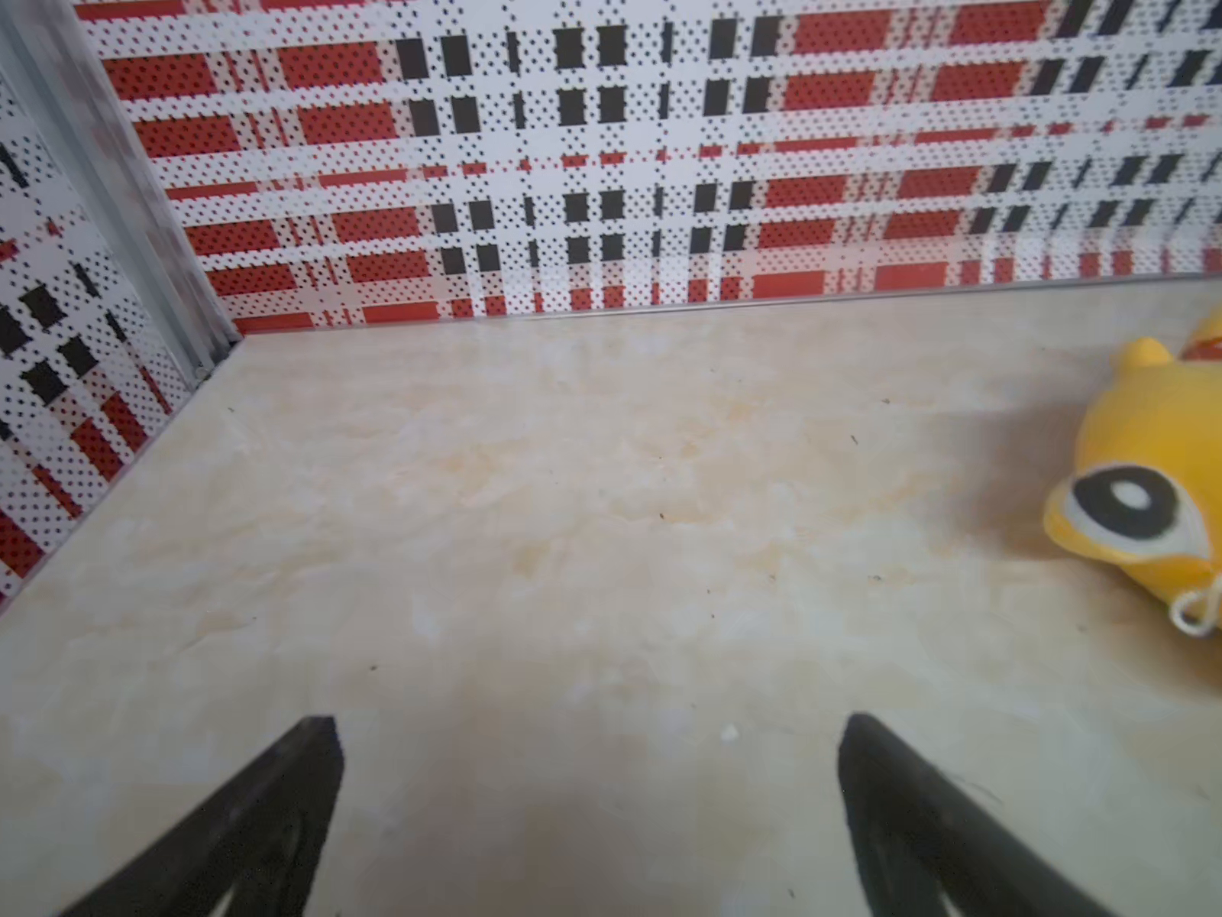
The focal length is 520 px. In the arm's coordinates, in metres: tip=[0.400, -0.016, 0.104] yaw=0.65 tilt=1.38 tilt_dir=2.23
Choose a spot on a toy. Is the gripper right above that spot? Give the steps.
Toy: pixel (1182, 498)
Where the gripper would land: below the image
Gap right in the image ~ 0.218 m
Gap up in the image ~ 0.095 m
Image right, in the arm's axes = (cos(yaw), sin(yaw)) = (cos(0.65), sin(0.65)) = (0.796, 0.605)
Image up, in the arm's axes = (-sin(yaw), cos(yaw)) = (-0.605, 0.796)
Move = gap right * image right + gap up * image up = 0.218 * (0.796, 0.605) + 0.095 * (-0.605, 0.796) = (0.116, 0.208) m
Goal = tip + move = (0.400, -0.016) + (0.116, 0.208) = (0.516, 0.192) m
Distance to move = sqrt(0.116**2 + 0.208**2) = 0.238 m
Lined up (within 0.02 m)? 0.238 >= 0.02, so no
